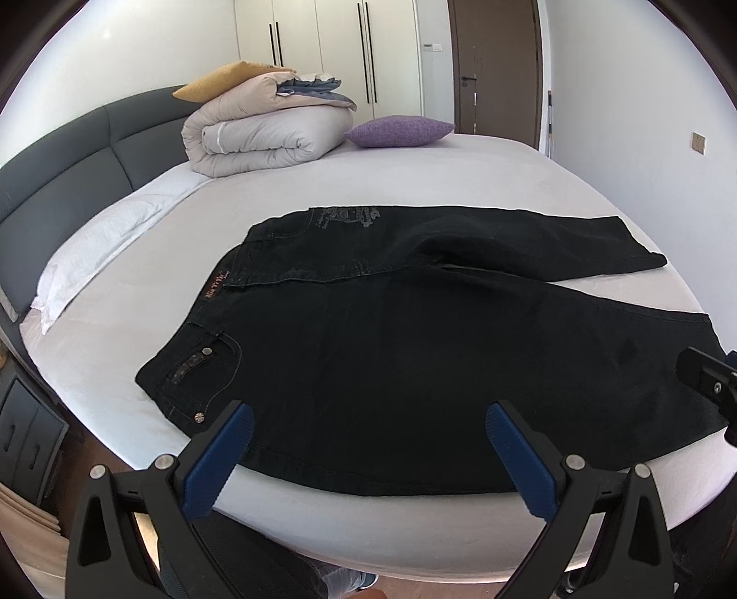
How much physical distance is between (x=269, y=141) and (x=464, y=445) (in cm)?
111.6

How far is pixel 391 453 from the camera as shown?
20.6 cm

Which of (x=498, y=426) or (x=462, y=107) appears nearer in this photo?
(x=498, y=426)

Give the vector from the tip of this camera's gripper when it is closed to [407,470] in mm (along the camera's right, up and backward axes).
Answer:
(29, -82, -64)

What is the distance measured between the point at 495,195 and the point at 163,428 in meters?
0.747

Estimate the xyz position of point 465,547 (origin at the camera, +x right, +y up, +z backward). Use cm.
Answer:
(7.0, -16.7, -14.7)

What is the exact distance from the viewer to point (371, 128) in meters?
0.955

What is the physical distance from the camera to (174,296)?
39.2 cm

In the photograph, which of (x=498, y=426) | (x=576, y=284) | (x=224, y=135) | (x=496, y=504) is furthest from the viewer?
(x=224, y=135)

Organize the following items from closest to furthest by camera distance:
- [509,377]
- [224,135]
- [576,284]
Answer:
1. [509,377]
2. [576,284]
3. [224,135]

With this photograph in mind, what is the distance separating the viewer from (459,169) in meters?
0.741

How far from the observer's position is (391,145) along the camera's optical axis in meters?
1.002

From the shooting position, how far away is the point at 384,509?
0.176m

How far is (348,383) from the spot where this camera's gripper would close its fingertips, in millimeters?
126

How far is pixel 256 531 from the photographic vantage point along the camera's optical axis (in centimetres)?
16.7

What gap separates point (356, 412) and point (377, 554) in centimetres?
12.2

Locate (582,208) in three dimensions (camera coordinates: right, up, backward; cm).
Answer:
(55.3, 28.4, -53.9)

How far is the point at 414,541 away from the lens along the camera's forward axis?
0.512ft

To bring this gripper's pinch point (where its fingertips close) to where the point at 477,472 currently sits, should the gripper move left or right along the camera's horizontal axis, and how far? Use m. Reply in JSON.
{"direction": "right", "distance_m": 0.084}

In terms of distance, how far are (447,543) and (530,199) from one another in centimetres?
69.8

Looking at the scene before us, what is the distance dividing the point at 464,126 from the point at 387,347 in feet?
10.119

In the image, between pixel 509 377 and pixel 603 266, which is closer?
pixel 509 377

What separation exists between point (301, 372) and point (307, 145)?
925 mm

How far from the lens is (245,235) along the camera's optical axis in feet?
1.703

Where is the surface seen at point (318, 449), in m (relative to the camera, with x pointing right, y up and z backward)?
(-0.041, -0.107, -0.211)

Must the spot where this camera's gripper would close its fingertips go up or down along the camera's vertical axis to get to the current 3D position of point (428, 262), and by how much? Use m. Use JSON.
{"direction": "up", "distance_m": 0.108}

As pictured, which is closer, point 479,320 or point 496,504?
point 496,504
